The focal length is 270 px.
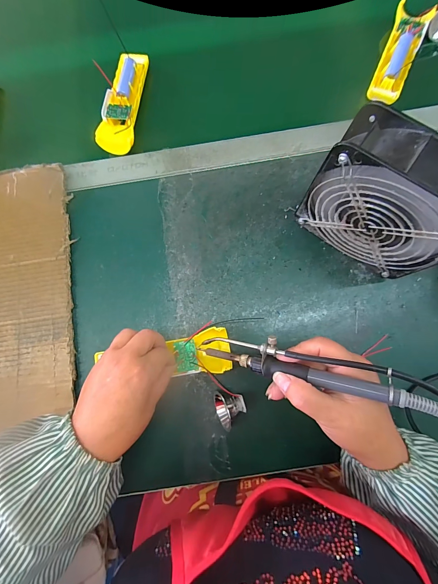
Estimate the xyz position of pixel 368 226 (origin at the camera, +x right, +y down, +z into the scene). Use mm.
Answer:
(154, -68, 282)

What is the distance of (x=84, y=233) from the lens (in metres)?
0.368

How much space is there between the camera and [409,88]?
42.96 inches

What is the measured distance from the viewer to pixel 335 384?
21.9cm

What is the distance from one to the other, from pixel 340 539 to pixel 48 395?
32.6 cm

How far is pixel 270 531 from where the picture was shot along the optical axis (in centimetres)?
22.0

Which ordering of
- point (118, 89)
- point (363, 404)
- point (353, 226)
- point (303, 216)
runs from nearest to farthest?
point (363, 404), point (353, 226), point (303, 216), point (118, 89)

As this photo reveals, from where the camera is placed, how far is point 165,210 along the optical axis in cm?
37.3

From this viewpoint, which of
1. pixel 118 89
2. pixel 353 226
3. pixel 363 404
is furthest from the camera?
pixel 118 89

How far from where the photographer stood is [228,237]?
365 mm

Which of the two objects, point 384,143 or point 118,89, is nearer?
point 384,143

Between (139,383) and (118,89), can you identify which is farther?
(118,89)

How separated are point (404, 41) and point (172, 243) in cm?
43.6

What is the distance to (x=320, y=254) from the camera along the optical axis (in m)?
0.361

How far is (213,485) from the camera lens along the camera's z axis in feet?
1.066

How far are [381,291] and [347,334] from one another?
7.1 cm

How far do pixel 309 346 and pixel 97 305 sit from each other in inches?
10.63

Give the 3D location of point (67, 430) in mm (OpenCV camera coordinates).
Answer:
(-125, 114, 223)

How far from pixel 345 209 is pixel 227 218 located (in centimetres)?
14.9

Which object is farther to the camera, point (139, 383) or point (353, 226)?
point (353, 226)

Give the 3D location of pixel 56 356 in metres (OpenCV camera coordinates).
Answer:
(-0.204, 0.080, 0.335)

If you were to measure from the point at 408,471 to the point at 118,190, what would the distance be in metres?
0.440

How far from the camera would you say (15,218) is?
0.366 m
